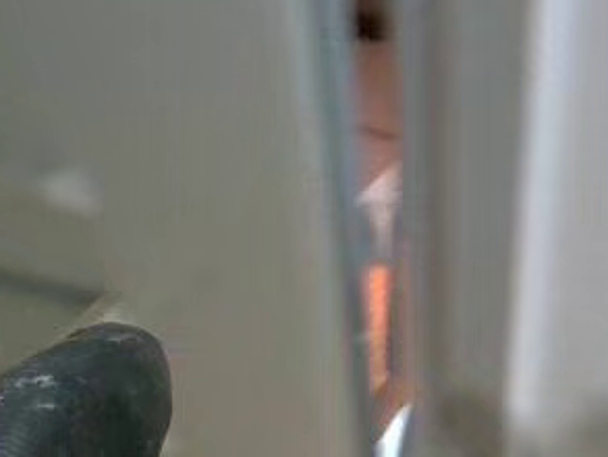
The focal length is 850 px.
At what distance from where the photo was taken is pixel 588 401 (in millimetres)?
264

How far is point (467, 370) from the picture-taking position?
262mm

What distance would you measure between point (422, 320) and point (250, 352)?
0.071 metres

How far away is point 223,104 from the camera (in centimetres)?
24.3

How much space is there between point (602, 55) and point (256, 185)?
10.8cm

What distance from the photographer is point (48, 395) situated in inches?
2.90

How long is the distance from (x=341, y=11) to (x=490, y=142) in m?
0.050

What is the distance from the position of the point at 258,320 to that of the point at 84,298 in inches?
2.76

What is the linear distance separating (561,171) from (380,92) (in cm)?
5.1

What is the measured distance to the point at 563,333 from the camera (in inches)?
9.74

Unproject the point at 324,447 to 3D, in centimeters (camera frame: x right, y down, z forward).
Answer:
(0.8, 8.5, 32.1)

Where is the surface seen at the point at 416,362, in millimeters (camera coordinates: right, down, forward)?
(37, 45, 277)

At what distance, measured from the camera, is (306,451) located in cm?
32.6

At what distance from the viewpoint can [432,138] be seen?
222 mm

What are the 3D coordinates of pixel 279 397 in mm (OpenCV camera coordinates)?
(-9, 63, 312)

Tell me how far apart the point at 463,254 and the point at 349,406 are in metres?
0.094

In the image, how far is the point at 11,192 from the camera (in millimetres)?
298

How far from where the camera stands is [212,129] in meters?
0.250
